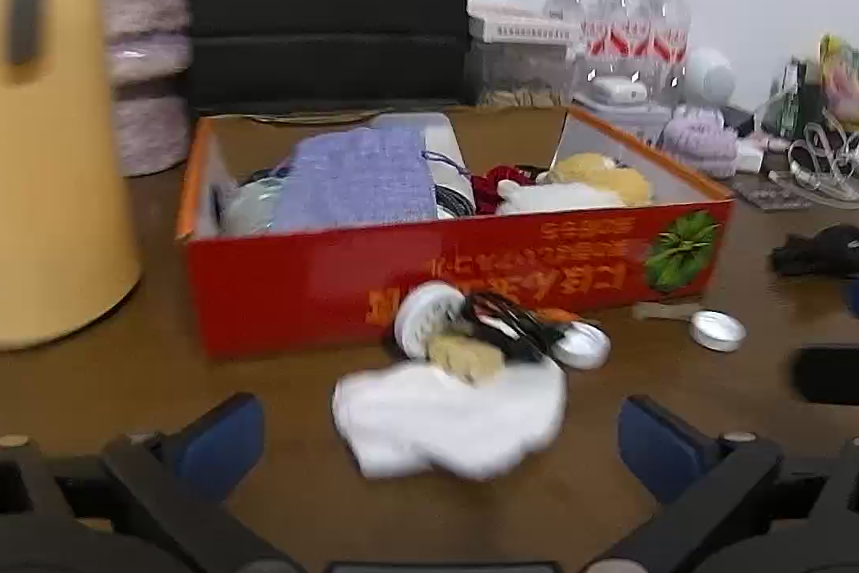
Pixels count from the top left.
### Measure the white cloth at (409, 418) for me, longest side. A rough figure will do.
About 10 cm.

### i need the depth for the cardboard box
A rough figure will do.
About 29 cm.

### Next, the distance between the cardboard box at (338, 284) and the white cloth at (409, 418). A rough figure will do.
About 8 cm.

